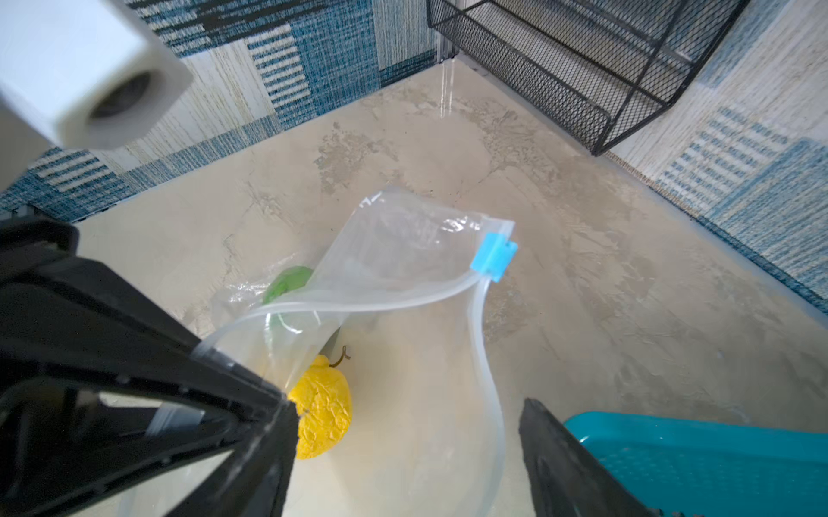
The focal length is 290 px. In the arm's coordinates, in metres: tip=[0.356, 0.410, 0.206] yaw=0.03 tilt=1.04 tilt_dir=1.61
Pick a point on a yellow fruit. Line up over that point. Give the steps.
Yellow fruit: at (320, 395)
Going straight down, the gripper lands at: (412, 442)
Error right in the image: about -0.064 m
Error up in the image: about 0.026 m
Image right, in the arm's axes = (cos(yaw), sin(yaw)) = (cos(0.03), sin(0.03)) = (1.000, 0.030)
Image up, in the arm's axes = (-sin(yaw), cos(yaw)) = (-0.030, 1.000)
Move = error right * image right + error up * image up = -0.064 * (1.000, 0.030) + 0.026 * (-0.030, 1.000) = (-0.065, 0.024) m
Goal = tip + move = (0.356, 0.410) + (-0.065, 0.024) = (0.291, 0.434) m
Distance to move = sqrt((-0.065)^2 + 0.024^2) = 0.069 m
Lined up before the move (within 0.02 m)? 0.069 >= 0.02, so no
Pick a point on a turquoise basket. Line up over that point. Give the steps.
Turquoise basket: at (691, 467)
Going straight down, the gripper lands at: (412, 442)
Error right in the image: about 0.176 m
Error up in the image: about -0.017 m
Image right, in the arm's axes = (cos(yaw), sin(yaw)) = (cos(0.03), sin(0.03)) = (1.000, 0.030)
Image up, in the arm's axes = (-sin(yaw), cos(yaw)) = (-0.030, 1.000)
Move = error right * image right + error up * image up = 0.176 * (1.000, 0.030) + (-0.017) * (-0.030, 1.000) = (0.177, -0.012) m
Goal = tip + move = (0.356, 0.410) + (0.177, -0.012) = (0.533, 0.398) m
Distance to move = sqrt(0.177^2 + (-0.012)^2) = 0.177 m
Lined up before the move (within 0.02 m)? 0.177 >= 0.02, so no
